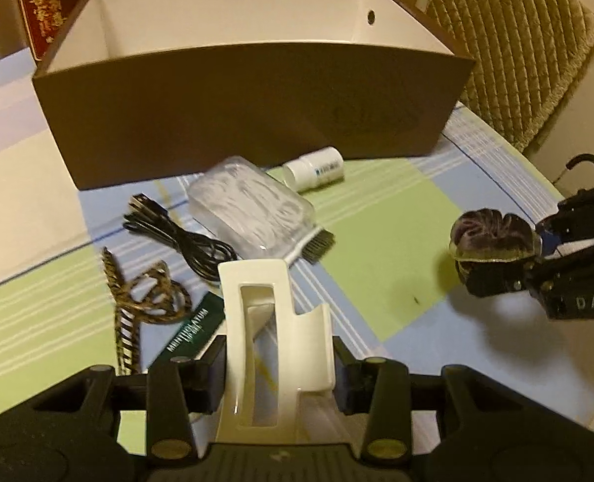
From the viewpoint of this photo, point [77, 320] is 9 inches away.
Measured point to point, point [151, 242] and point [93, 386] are 8 inches apart.
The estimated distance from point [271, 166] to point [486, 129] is 11 inches.
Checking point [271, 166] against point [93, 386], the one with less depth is point [93, 386].
